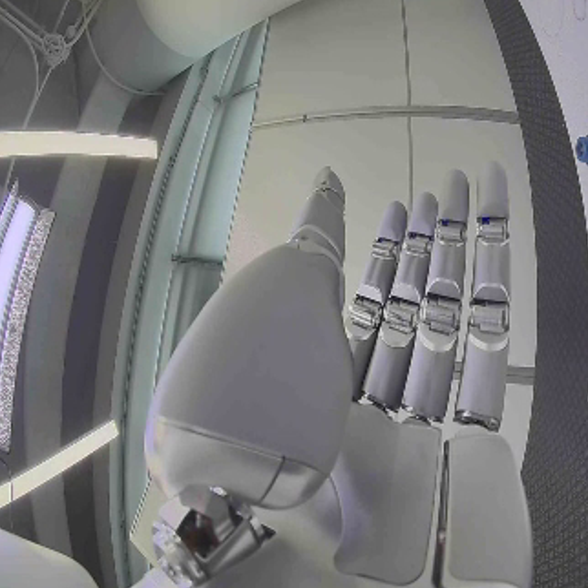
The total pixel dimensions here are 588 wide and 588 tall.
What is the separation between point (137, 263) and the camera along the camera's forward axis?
1665 mm

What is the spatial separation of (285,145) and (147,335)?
1.610 meters

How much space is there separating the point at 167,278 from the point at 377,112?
1.871 meters

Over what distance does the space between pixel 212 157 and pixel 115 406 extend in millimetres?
1724

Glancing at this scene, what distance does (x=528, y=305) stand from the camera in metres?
0.614

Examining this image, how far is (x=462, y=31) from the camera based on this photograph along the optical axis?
684 mm

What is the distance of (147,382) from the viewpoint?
1809mm

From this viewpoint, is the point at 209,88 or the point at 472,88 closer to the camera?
the point at 472,88

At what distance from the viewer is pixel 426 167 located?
802 mm

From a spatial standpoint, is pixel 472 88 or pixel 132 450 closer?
pixel 472 88

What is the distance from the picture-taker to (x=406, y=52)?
820 mm

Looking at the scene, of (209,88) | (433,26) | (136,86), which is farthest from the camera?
(209,88)

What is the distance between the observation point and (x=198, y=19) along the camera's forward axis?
3.203 ft

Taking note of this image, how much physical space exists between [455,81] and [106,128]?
7.406 ft

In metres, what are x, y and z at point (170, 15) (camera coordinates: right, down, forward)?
(-0.727, -1.212, 0.921)

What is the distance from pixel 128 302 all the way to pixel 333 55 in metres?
1.869

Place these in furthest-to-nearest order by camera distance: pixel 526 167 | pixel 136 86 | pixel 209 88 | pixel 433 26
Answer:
pixel 209 88 > pixel 136 86 > pixel 433 26 > pixel 526 167

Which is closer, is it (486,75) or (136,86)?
(486,75)

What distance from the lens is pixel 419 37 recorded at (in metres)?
0.786

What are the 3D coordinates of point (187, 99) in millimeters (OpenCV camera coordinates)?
(-916, -1260, 1674)

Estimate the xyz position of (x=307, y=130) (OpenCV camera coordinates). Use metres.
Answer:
(0.058, -0.615, 1.048)

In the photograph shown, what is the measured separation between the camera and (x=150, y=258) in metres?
1.777

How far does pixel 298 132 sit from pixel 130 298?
1.520 metres
